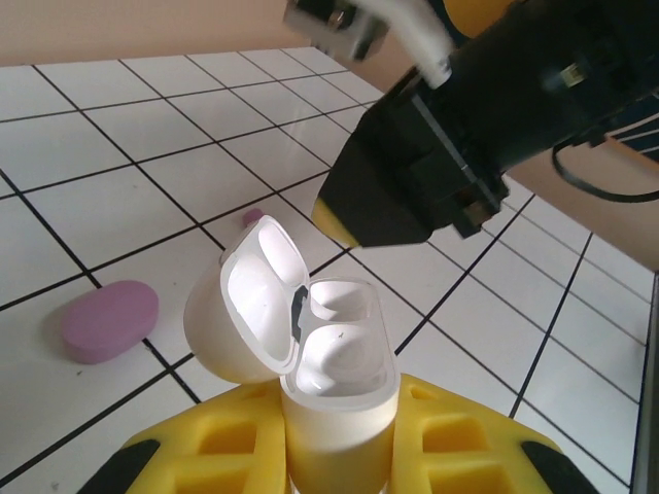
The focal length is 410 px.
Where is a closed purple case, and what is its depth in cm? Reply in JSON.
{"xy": [108, 322], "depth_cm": 25.0}
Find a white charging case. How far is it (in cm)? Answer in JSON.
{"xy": [335, 382], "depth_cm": 7.3}
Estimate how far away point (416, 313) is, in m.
0.375
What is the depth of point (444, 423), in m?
0.069
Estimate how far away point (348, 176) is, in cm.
18.4
